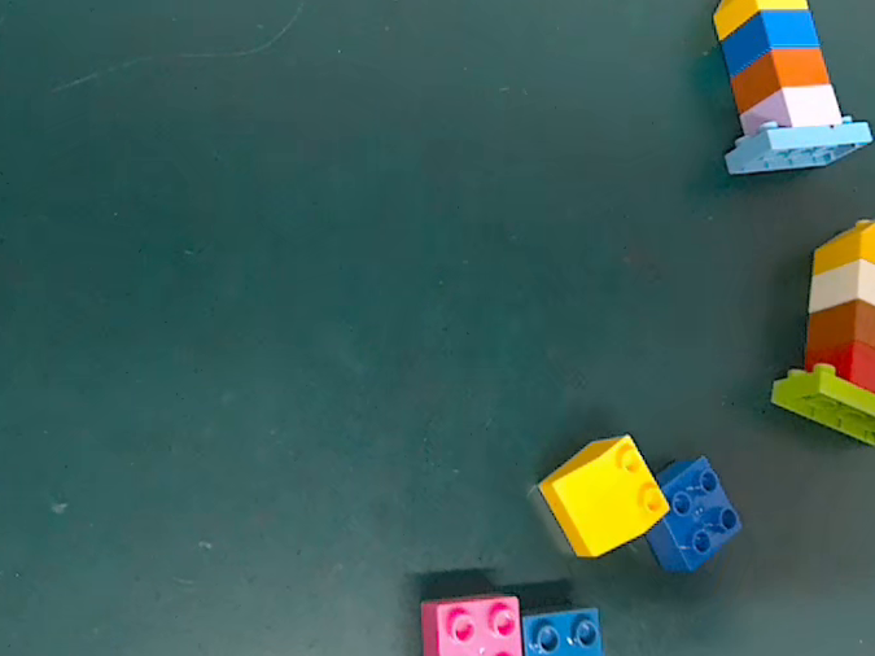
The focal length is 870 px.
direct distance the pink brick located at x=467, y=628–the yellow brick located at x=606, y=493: 3 inches
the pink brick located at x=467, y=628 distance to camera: 12 inches
